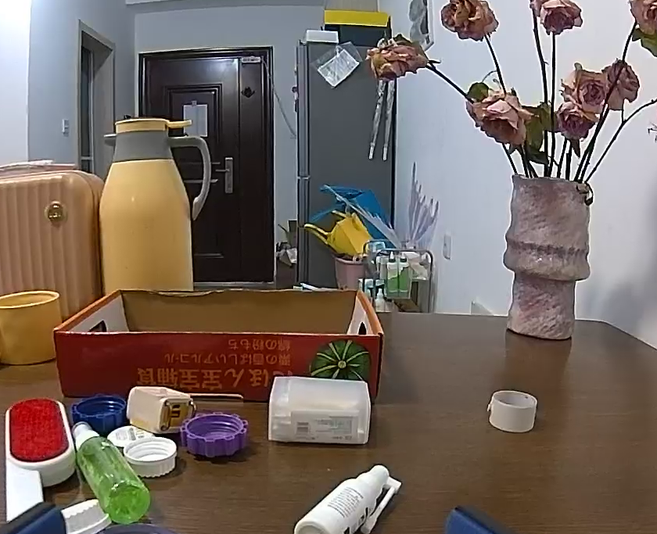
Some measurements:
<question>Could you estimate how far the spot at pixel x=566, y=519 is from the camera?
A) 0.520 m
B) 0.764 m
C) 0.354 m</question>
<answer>C</answer>
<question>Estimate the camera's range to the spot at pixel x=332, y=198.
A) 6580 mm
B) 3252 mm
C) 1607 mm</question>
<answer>B</answer>
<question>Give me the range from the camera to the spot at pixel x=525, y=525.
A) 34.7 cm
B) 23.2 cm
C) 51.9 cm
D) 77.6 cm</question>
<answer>A</answer>
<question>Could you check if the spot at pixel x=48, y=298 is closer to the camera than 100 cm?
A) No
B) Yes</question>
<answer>B</answer>
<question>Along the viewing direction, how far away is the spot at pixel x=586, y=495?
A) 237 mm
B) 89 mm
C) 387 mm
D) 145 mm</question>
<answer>C</answer>
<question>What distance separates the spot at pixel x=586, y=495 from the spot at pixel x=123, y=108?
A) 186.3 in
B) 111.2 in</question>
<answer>A</answer>
